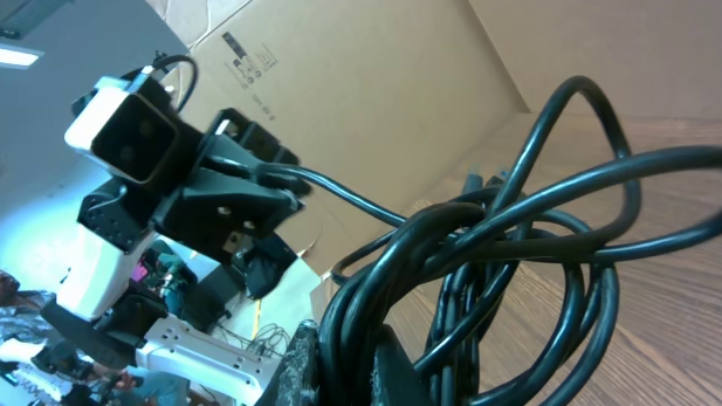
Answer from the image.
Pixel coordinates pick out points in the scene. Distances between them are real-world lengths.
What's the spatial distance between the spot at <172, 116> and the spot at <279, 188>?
8.2 centimeters

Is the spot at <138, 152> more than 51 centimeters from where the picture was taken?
nope

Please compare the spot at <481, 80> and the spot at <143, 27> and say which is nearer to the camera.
the spot at <481, 80>

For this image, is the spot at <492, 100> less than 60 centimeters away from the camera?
nope

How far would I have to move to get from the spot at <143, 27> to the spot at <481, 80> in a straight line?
302.4 centimeters

